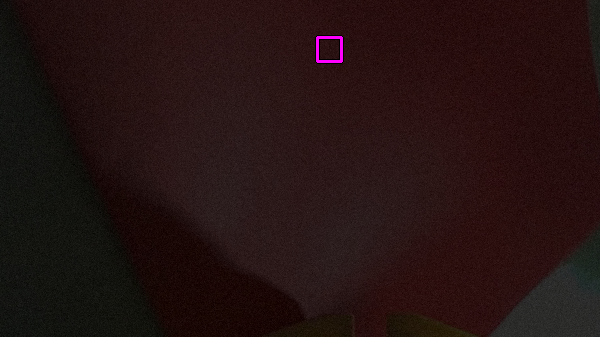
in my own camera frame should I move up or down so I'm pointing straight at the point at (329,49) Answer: up
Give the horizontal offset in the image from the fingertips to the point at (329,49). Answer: 0.5 cm left
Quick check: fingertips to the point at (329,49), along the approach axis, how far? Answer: ~0.5 cm
